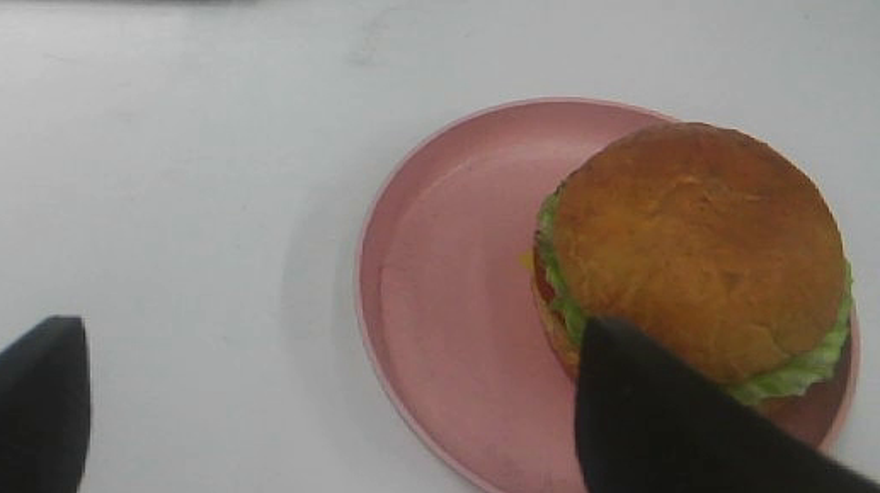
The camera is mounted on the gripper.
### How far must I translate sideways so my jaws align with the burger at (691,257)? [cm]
13.0 cm to the right.

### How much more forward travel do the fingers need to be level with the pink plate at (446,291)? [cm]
24.7 cm.

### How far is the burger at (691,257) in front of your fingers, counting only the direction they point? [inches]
6.5 in.

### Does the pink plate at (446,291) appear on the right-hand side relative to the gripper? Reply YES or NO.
YES.

